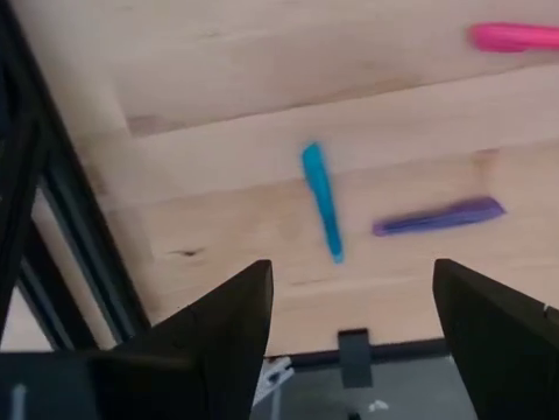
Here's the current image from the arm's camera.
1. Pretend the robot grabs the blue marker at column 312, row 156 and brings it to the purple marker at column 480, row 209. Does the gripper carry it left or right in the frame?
right
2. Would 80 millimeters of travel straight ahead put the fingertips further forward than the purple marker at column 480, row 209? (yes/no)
no
